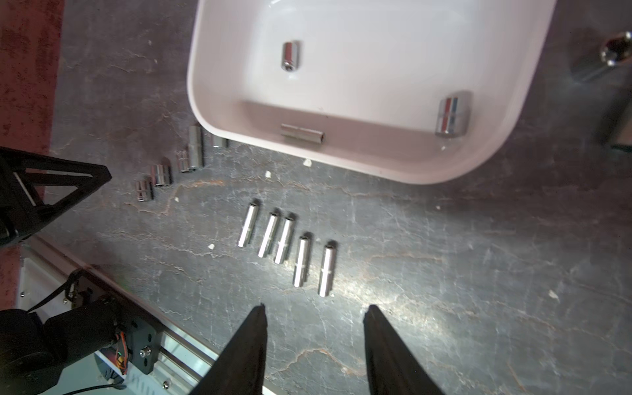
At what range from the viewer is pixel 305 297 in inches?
9.23

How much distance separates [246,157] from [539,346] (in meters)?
0.30

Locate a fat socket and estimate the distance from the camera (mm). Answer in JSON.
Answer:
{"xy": [454, 115], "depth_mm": 171}

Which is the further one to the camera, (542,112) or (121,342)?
(121,342)

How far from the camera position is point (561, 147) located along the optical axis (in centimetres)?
16.2

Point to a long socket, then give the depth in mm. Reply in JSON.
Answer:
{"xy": [302, 133], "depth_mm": 227}

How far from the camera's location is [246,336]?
2.98 inches

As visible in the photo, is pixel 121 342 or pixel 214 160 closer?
pixel 214 160

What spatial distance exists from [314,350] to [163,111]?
1.108 feet

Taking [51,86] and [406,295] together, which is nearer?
[406,295]

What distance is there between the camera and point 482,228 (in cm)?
18.0

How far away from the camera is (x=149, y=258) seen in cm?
31.8

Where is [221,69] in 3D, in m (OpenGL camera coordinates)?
(-0.088, 0.113, -0.217)

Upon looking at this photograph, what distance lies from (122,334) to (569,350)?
0.49 metres

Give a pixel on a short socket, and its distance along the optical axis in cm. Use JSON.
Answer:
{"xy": [290, 55], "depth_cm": 22.7}

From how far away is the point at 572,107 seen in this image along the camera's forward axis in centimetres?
15.9

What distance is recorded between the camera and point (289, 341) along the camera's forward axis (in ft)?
0.79

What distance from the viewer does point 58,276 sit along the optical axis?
401 mm

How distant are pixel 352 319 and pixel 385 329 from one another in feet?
0.52

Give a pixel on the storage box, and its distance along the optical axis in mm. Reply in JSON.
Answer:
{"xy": [196, 82], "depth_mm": 198}

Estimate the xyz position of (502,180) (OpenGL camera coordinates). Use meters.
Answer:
(0.150, 0.010, -0.175)
